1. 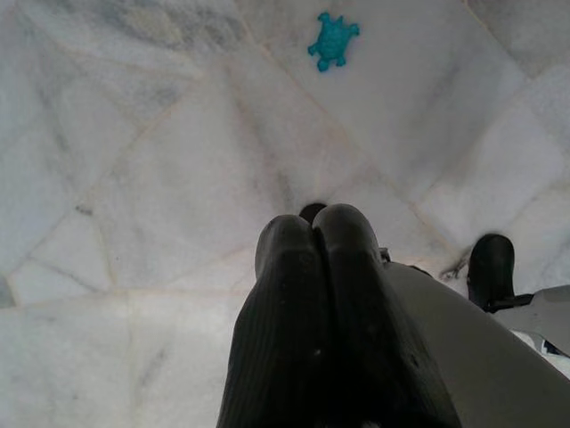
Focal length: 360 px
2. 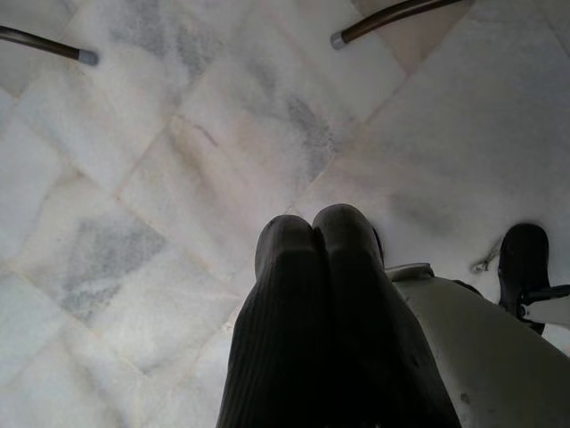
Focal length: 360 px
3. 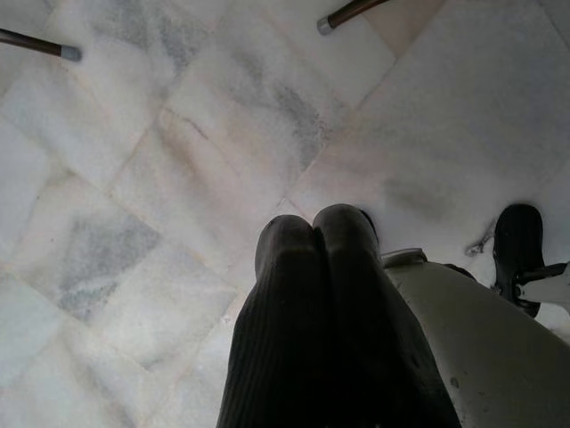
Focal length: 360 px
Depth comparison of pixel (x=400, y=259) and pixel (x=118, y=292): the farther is pixel (x=118, y=292).
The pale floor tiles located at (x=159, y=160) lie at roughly 666 mm from the camera.
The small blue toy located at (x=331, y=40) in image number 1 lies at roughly 587 mm from the camera.
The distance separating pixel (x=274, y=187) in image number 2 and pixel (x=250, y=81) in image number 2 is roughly 193 mm.
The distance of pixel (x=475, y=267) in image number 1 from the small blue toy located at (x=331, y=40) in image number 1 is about 446 mm.
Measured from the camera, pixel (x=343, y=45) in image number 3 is 619 mm away.
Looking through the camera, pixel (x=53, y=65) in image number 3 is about 669 mm away.
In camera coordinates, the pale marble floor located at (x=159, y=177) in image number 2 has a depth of 678 mm.
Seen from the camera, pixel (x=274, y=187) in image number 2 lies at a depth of 656 mm.
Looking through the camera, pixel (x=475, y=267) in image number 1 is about 619 mm away.
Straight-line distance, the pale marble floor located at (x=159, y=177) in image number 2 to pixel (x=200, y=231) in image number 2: 125 mm.
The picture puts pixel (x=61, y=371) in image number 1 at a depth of 677 mm.
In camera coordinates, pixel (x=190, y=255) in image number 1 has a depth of 642 mm.
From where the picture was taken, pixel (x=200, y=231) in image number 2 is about 678 mm away.
